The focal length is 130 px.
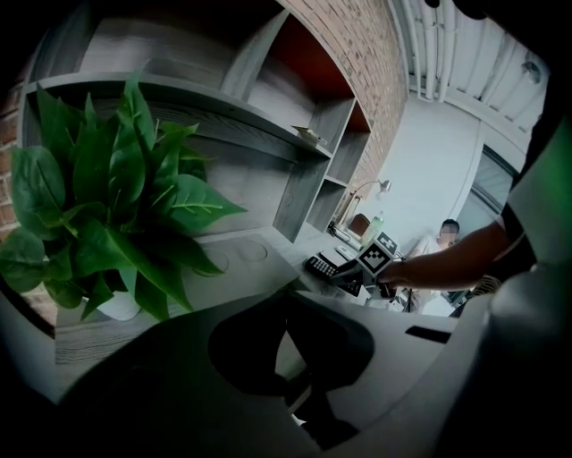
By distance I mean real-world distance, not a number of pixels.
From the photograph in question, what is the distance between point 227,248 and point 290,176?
34.2 cm

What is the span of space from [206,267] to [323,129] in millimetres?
486

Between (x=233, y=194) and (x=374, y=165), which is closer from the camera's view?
(x=233, y=194)

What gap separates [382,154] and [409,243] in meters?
1.175

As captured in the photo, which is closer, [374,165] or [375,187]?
[374,165]

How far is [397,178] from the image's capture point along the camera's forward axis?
4.591 feet

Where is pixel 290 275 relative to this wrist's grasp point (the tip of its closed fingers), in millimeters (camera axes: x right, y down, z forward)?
(5, 62, 198)

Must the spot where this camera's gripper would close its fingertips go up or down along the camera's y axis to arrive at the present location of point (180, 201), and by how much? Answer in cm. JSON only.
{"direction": "up", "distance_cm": 7.6}

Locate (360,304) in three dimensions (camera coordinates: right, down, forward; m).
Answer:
(0.238, 0.242, 0.355)

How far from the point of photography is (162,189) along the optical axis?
0.089m

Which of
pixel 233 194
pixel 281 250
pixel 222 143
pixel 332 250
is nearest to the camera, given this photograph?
pixel 222 143

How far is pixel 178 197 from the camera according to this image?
10.1 centimetres

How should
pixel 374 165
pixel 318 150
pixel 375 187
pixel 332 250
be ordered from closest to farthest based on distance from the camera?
pixel 318 150, pixel 332 250, pixel 374 165, pixel 375 187

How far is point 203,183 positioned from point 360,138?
0.691 meters

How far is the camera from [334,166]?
616 millimetres

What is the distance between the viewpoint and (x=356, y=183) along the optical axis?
1.078 m

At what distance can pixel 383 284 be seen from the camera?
0.909ft

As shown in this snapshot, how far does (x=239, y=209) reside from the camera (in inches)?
4.00

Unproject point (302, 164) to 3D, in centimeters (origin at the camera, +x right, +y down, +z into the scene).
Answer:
(6.4, -22.3, 44.8)

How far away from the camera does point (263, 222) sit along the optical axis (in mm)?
541

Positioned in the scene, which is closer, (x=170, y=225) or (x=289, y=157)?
(x=170, y=225)

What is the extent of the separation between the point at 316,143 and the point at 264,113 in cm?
16.2

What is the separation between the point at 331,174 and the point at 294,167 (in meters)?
0.260

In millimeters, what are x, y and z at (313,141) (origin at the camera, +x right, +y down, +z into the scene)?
(68, -201, 282)

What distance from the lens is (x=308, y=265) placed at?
16.56 inches

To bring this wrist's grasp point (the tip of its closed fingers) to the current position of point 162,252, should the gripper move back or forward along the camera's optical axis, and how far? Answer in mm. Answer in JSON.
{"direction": "back", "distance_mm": 35}

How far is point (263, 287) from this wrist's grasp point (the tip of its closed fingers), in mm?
166
